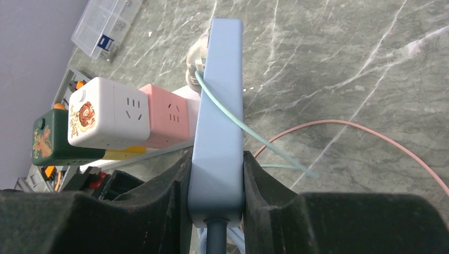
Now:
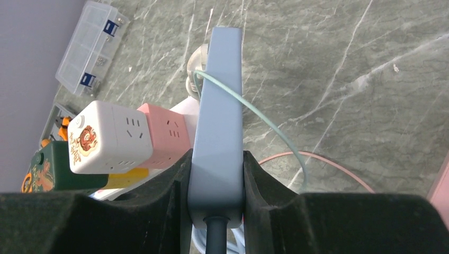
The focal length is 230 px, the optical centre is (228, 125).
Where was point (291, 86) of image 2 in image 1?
[329, 52]
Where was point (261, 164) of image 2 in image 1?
[290, 133]
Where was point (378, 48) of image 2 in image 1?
[436, 11]
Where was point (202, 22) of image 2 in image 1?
out of view
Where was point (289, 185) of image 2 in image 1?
[320, 156]
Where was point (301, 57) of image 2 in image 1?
[342, 22]
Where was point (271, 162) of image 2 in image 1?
[301, 131]
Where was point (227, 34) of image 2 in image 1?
moved
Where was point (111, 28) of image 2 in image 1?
out of view
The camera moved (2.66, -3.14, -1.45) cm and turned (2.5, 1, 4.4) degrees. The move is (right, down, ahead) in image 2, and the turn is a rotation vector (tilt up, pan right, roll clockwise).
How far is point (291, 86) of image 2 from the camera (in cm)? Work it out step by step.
Same point in image 1: (329, 52)
Lens distortion: small
Without the rotation = (329, 52) rotated by (-2.5, -1, -4.4) degrees = (318, 56)
Parallax in y = 56 - 86 = -30 px
Pixels from centre = 56 - 125 = -69 px
Depth = (focal length * move down - pixels from centre * move ahead) / parallax = (230 * (-3.14) - (-69) * (-1.45)) / (-30) = (-722.2 - 100.05) / (-30) = -822.25 / (-30) = 27.4 cm
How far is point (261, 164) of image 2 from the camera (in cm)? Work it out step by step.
Same point in image 1: (290, 133)
Lens distortion: small
Without the rotation = (290, 133) rotated by (-2.5, -1, -4.4) degrees = (287, 138)
Parallax in x = 287 - 261 = 26 px
Pixels from centre = 287 - 228 = 59 px
Depth = (focal length * move right - pixels from centre * move ahead) / parallax = (230 * 2.66 - 59 * (-1.45)) / 26 = (611.8 - (-85.55)) / 26 = 697.35 / 26 = 26.8 cm
